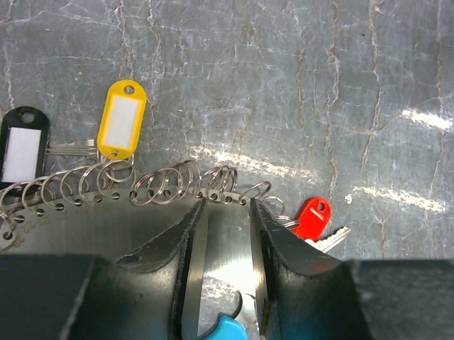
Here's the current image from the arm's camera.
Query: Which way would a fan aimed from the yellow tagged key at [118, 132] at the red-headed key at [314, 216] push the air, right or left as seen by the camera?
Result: Right
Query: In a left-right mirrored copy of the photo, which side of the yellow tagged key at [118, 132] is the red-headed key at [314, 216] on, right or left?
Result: Left
